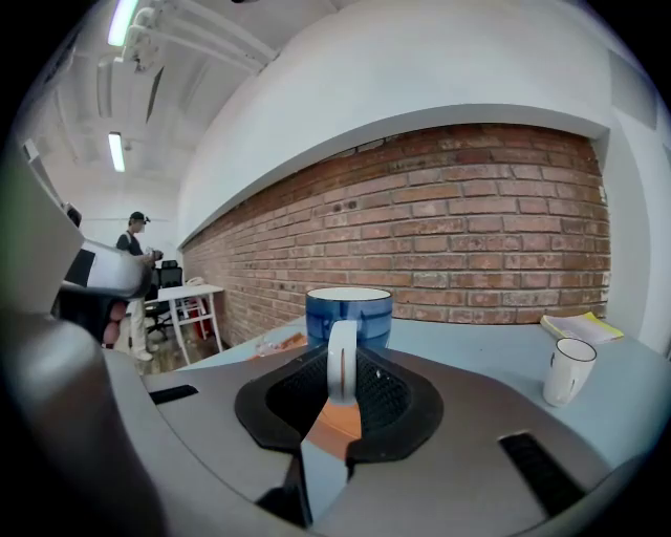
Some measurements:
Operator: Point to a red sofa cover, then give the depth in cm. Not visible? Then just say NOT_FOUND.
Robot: NOT_FOUND
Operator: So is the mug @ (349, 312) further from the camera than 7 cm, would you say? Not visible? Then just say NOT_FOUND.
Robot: Yes.
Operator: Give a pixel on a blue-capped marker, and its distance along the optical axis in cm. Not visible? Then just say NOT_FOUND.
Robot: NOT_FOUND
